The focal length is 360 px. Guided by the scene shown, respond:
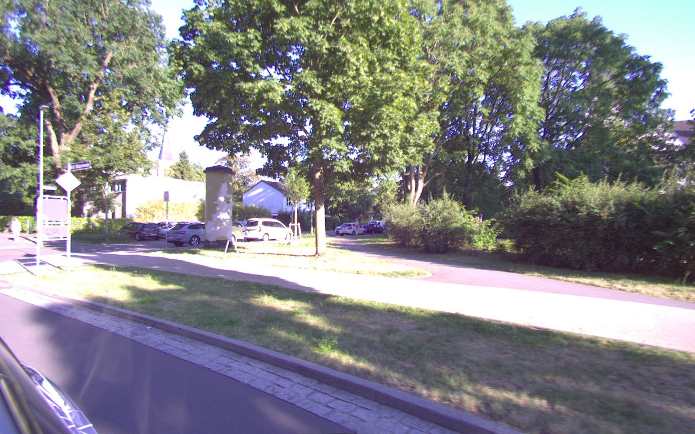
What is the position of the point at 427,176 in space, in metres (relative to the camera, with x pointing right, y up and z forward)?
(7.62, 3.41, 32.23)

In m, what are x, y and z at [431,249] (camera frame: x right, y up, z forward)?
(3.77, -1.39, 15.24)

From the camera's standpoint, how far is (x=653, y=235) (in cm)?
893

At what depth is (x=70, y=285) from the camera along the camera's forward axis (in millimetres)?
8838

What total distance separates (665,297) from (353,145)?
6991 millimetres

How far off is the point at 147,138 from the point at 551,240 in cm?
3941

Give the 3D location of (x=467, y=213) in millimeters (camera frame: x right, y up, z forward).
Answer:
(5212, 101, 14988)

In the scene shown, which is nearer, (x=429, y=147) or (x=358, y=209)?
(x=429, y=147)

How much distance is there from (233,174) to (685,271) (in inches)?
707

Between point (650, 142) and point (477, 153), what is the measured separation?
1861 centimetres

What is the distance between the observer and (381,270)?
10.3 meters

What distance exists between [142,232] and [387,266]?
23.9 metres

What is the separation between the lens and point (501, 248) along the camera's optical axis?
1381 centimetres

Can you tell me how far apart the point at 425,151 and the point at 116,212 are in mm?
39411

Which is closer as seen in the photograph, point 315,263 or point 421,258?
point 315,263

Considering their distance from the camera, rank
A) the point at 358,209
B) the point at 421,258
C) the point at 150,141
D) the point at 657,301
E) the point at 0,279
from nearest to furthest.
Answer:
1. the point at 657,301
2. the point at 0,279
3. the point at 421,258
4. the point at 150,141
5. the point at 358,209

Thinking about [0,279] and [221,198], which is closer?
[0,279]

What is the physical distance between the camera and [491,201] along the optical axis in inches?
1258

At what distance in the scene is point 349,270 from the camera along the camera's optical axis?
10242mm

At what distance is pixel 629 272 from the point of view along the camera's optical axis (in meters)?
9.16

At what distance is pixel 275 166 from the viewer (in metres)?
13.7

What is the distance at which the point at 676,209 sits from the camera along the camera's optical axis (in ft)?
29.5

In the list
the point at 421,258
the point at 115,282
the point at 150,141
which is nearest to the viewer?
the point at 115,282
